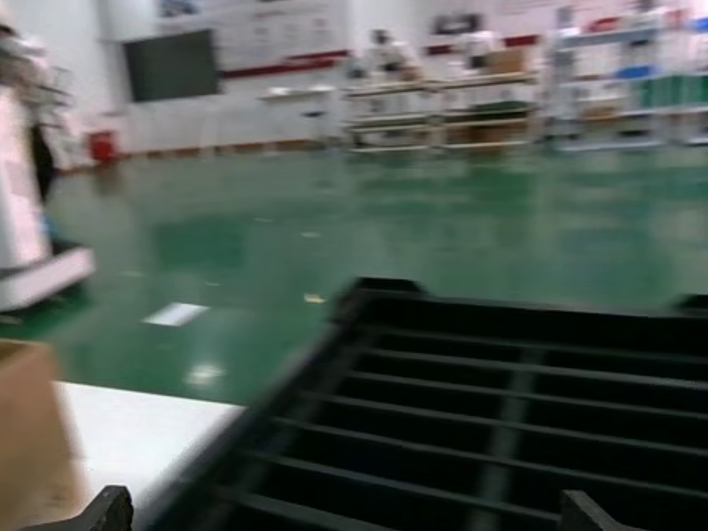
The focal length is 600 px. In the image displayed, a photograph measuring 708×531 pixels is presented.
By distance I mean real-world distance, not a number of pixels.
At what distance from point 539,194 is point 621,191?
0.539 metres

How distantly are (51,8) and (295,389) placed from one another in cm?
756.6

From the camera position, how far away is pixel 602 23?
235.12 inches

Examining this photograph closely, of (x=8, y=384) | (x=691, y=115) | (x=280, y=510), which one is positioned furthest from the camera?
(x=691, y=115)

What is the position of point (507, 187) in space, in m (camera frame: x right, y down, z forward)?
(1.160, -0.593, 4.665)

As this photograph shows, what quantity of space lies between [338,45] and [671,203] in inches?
159.85

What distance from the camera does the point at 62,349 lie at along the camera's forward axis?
8.606ft

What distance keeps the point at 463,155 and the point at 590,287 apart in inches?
134.46

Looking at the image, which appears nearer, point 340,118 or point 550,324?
point 550,324

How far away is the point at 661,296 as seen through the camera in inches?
104.44

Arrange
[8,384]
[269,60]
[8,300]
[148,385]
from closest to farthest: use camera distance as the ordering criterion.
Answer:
[8,384] < [148,385] < [8,300] < [269,60]

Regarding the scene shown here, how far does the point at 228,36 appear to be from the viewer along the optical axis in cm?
688.2

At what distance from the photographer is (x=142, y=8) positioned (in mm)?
6985

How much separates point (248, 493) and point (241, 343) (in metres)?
2.248

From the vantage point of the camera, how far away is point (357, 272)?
3.240 meters

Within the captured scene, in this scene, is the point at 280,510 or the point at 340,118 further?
the point at 340,118

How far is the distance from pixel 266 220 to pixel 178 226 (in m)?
0.691

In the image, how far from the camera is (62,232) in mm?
4593

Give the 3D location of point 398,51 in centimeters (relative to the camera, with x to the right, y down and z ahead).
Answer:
(45.1, -219.7, 614.8)

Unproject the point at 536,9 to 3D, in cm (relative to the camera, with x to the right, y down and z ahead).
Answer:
(183.0, -257.3, 609.4)

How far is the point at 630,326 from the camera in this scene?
1.572 feet

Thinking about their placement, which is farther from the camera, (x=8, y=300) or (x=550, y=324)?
(x=8, y=300)

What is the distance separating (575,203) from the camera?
4132 millimetres
